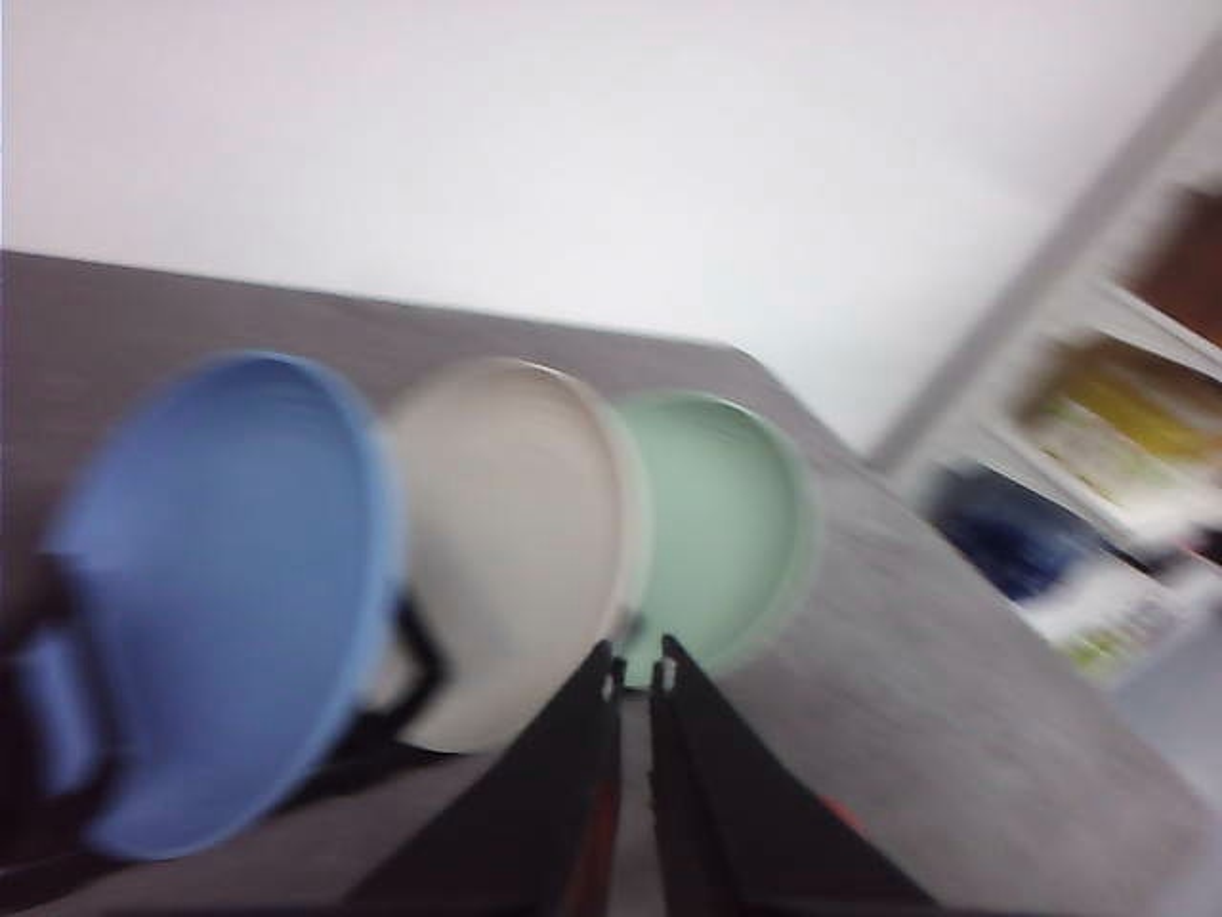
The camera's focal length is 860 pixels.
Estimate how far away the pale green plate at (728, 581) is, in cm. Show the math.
Real size ≈ 18.5 cm
Edge pixels: (715, 399), (719, 670)
Size in the image = √((719 − 715)² + (670 − 399)²) = 271 px
Distance from the camera = focal length × real size / size in the image = 860 × 18.5 / 271 = 58.7 cm
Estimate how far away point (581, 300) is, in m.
1.01
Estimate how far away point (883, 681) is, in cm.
74.2
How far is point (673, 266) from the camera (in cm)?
106.1
